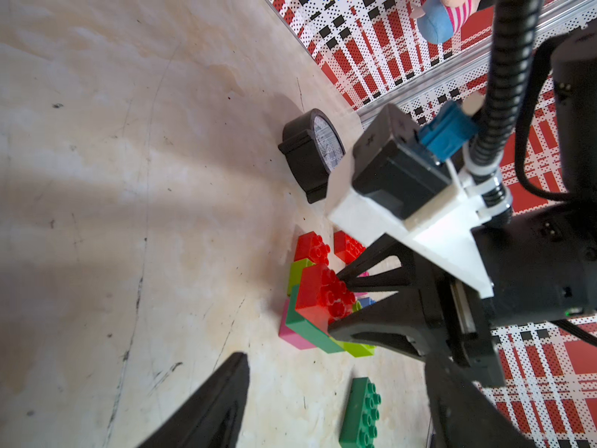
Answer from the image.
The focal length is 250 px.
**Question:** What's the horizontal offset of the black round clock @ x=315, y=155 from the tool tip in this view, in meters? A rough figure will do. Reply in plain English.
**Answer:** I need to move sideways to line up with the black round clock @ x=315, y=155, and the move is 0.02 m left.

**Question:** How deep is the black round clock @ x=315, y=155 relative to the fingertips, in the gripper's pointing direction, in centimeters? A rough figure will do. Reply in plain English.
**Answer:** The axial distance from the jaws to the black round clock @ x=315, y=155 is 23 cm.

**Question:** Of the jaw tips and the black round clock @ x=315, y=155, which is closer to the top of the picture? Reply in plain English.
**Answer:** The black round clock @ x=315, y=155 is closer to the top edge than the jaw tips.

